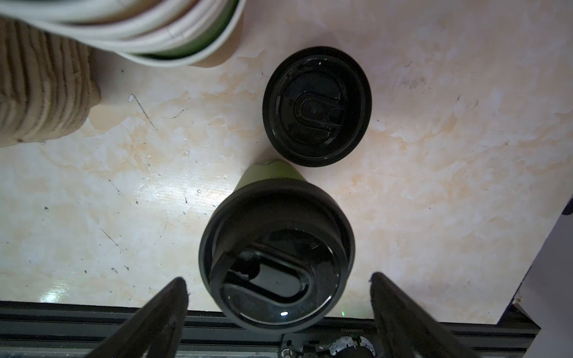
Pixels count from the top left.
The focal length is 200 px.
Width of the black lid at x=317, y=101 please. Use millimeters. 93 millimeters
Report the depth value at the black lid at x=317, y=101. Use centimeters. 18.1 centimeters
